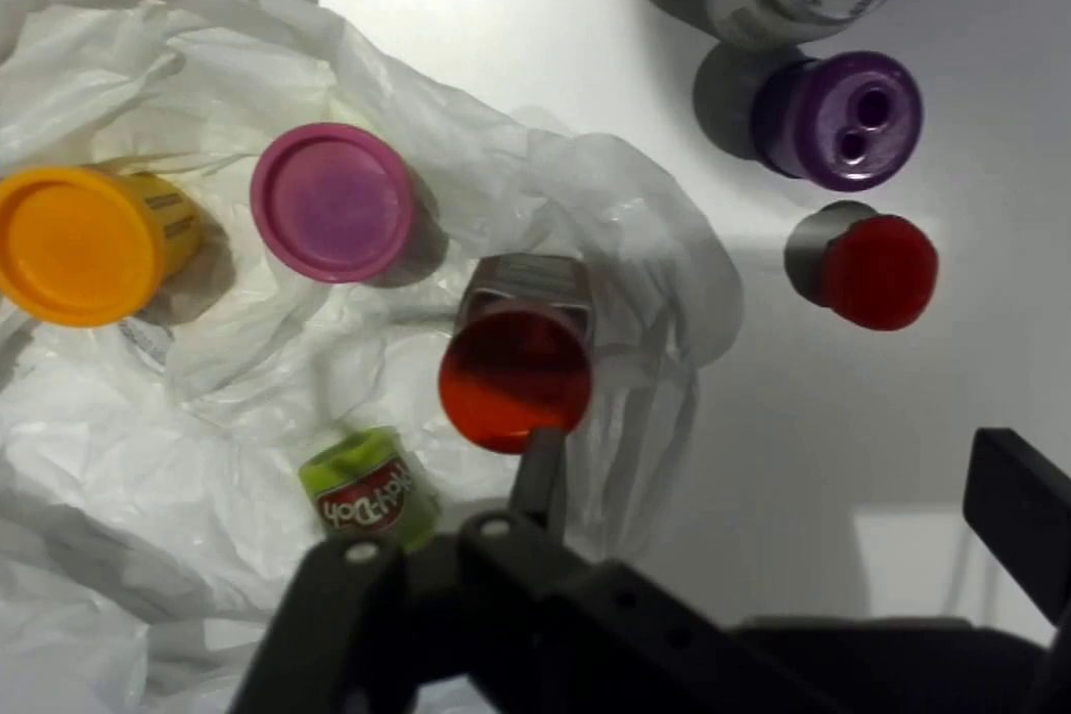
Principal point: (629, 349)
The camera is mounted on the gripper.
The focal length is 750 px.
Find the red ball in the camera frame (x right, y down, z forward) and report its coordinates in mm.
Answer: [96, -30, 287]
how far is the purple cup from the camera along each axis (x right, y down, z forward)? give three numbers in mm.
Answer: [70, -75, 248]
